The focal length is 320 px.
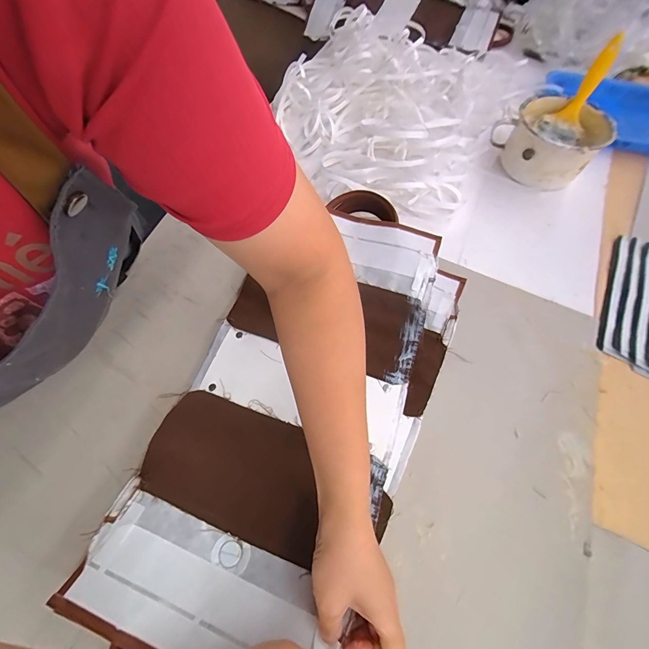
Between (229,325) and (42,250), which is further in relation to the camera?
(229,325)

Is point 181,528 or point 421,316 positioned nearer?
point 181,528

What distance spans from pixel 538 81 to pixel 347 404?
0.83m

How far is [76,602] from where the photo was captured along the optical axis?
26.3cm

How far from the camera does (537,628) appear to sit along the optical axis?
304 mm

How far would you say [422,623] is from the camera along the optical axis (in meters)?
0.30

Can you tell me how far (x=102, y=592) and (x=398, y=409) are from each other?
0.33 meters

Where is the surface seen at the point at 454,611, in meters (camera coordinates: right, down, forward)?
(0.125, 0.275, 0.308)

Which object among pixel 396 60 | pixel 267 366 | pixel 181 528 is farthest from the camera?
pixel 396 60

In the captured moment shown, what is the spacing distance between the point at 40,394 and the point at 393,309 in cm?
44.7

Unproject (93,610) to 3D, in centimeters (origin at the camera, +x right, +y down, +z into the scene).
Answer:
(-18.8, 23.2, 26.1)

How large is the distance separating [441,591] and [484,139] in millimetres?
709

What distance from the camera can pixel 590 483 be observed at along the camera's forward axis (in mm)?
358

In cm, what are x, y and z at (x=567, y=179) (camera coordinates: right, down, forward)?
(40.8, -24.4, 54.0)

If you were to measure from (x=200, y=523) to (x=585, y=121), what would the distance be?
79.0 centimetres

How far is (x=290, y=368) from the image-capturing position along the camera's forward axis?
26.6cm

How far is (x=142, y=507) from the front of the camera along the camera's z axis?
0.32m

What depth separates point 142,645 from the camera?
25.4 cm

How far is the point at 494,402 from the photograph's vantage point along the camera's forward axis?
1.335 ft

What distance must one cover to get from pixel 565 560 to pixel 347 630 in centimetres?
23.5

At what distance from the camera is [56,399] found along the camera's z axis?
0.38 m

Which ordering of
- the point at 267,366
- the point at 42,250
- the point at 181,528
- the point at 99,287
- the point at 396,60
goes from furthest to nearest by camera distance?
the point at 396,60 > the point at 267,366 > the point at 181,528 > the point at 99,287 > the point at 42,250
